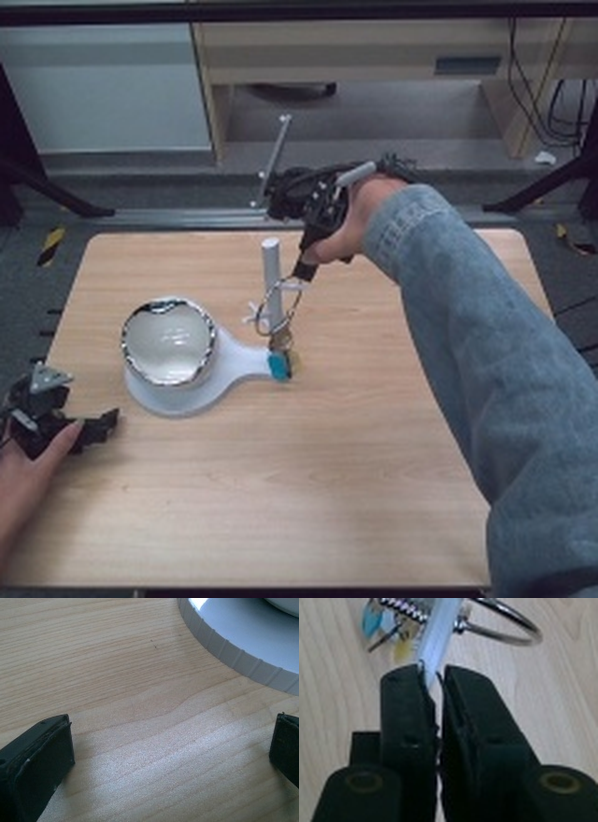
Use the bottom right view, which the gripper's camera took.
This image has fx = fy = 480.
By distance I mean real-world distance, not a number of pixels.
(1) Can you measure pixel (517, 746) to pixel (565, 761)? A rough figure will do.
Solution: Estimated: 30 centimetres.
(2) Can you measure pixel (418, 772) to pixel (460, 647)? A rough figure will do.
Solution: Estimated: 27 centimetres.
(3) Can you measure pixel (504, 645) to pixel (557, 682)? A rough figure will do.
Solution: Estimated: 5 centimetres.
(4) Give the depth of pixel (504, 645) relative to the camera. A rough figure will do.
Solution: It's roughly 35 centimetres from the lens.
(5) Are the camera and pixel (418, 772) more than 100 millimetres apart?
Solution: No
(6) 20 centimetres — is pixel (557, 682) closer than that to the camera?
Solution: No
